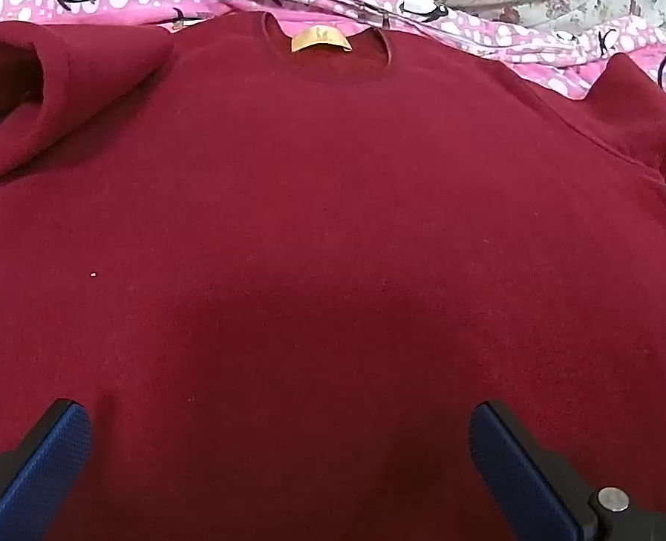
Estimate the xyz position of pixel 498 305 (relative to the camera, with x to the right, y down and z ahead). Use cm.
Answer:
(6.2, 1.3, 16.3)

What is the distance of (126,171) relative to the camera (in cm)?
18.5

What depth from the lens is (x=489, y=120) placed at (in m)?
0.265

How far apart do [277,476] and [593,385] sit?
0.382ft

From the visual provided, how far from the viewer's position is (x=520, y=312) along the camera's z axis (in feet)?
0.530

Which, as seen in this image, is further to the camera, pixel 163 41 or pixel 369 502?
pixel 163 41

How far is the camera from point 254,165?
0.199 metres

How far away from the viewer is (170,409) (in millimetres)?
121

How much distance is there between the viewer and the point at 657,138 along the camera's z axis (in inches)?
9.66

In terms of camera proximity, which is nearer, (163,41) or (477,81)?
(163,41)

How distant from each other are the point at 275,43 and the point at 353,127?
0.129 m

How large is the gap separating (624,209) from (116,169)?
0.263 meters

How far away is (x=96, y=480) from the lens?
0.339 ft

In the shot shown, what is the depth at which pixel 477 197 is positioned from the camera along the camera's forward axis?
20.3 cm

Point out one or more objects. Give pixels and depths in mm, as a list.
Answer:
- dark red sweater (318,257): 166 mm

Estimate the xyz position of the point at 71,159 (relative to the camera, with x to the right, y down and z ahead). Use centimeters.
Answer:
(-12.0, -5.2, 18.2)

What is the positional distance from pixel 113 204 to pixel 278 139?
0.087 metres
